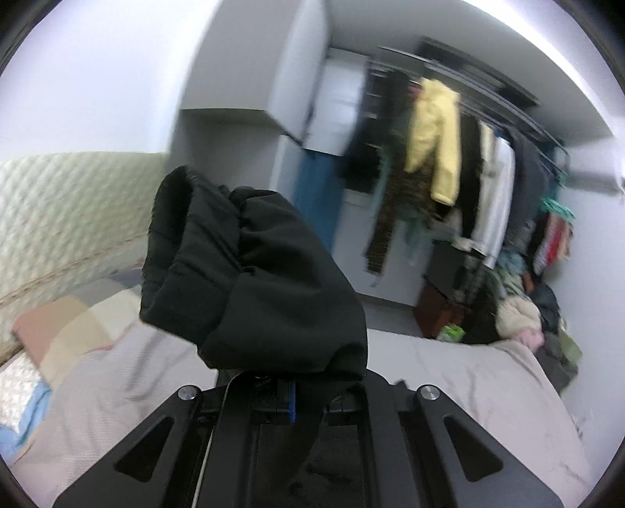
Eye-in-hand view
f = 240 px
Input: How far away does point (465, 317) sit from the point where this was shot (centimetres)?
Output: 170.3 cm
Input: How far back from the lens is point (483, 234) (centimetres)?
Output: 114.2 cm
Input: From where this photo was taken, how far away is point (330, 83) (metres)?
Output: 1.637 m
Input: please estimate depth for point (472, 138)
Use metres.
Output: 0.938 m
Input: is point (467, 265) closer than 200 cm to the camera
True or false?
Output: True
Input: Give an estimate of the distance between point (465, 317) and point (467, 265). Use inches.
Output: 18.6 in
